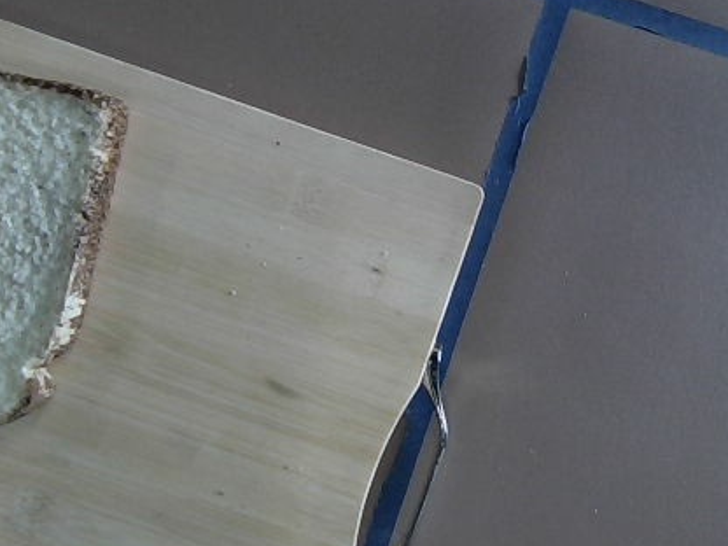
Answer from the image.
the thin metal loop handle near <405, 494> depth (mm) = 330
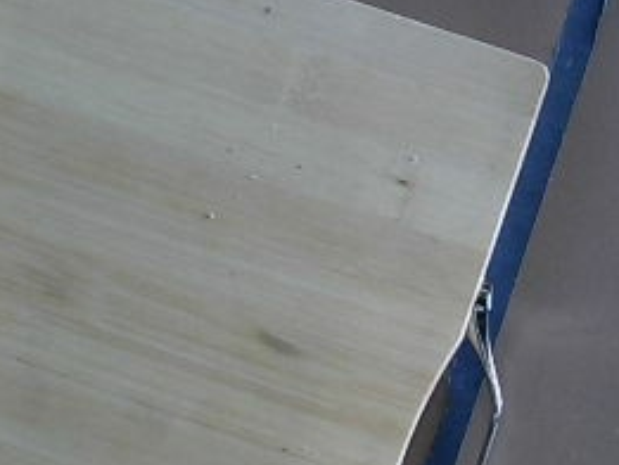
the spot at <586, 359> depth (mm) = 318
